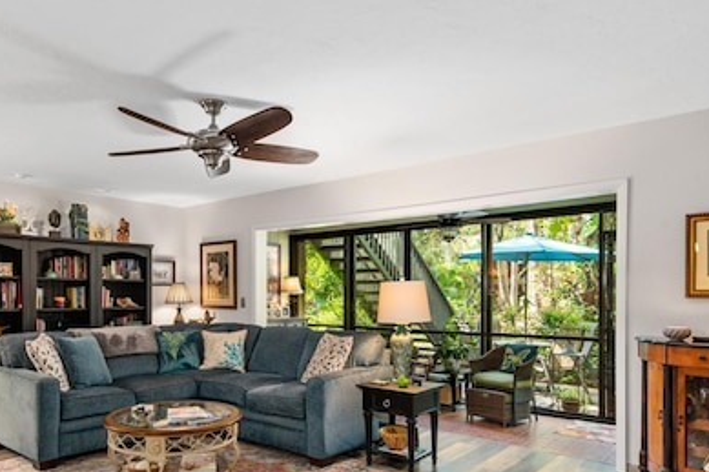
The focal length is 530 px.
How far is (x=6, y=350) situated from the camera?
13.1 ft

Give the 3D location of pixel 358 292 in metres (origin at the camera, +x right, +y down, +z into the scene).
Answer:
(0.02, 0.83, 7.61)

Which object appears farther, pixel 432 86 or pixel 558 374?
pixel 558 374

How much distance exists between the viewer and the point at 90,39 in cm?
252

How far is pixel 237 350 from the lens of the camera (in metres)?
5.04

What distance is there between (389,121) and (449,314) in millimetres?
3626

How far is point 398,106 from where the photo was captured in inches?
142

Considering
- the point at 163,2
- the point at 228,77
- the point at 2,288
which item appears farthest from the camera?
the point at 2,288

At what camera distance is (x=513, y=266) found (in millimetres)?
6536

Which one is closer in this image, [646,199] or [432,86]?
[432,86]

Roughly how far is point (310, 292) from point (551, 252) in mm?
3445

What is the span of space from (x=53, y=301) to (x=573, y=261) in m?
5.77

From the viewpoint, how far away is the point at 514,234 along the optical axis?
6.53 meters

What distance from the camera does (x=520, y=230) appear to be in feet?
21.3

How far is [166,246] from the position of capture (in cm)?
697

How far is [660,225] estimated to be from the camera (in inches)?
158

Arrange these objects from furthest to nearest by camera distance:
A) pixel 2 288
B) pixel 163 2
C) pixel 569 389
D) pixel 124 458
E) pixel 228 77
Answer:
pixel 569 389
pixel 2 288
pixel 124 458
pixel 228 77
pixel 163 2

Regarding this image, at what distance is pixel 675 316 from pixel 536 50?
216cm

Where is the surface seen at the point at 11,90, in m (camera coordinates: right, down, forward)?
(-2.04, -0.87, 3.04)

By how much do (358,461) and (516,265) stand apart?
3.48 meters

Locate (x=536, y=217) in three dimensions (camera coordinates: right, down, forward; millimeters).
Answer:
(1963, -163, 6281)

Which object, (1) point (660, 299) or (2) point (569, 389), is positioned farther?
(2) point (569, 389)

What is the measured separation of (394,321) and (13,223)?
13.0ft
